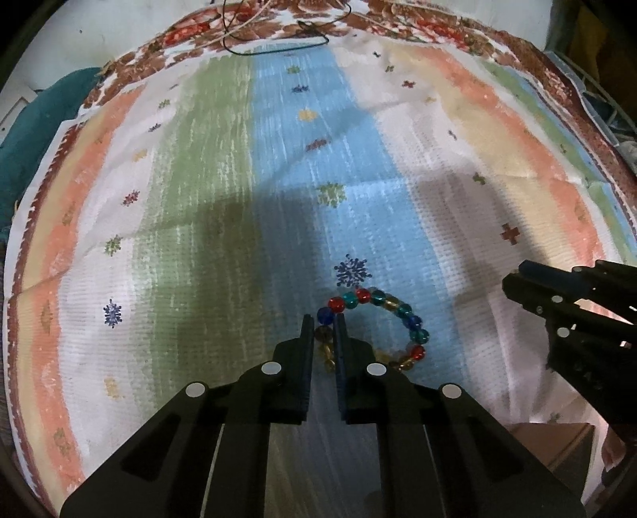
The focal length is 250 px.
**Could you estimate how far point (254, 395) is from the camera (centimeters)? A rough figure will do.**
Roughly 6cm from the viewpoint.

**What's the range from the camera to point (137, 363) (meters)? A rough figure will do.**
About 0.12m from the camera.

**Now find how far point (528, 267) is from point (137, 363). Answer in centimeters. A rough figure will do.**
It's about 28cm.

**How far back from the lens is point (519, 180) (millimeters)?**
The camera is 184mm from point (519, 180).

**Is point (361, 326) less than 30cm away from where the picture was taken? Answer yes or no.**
yes

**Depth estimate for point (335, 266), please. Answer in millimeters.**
Estimated at 153mm.

